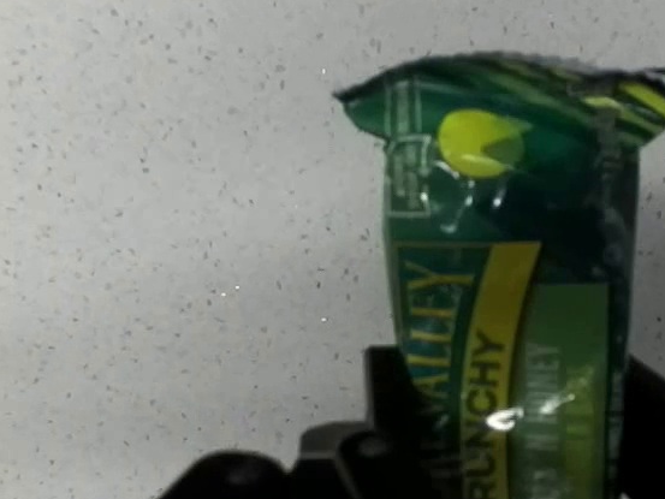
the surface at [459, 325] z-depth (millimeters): 138
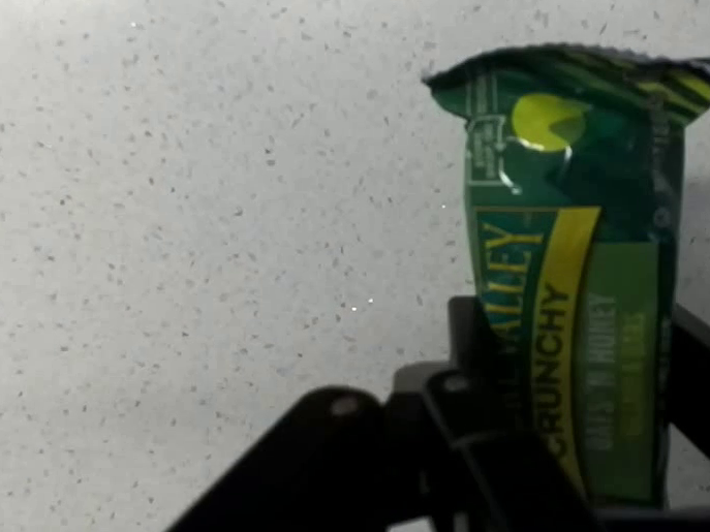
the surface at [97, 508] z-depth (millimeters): 337
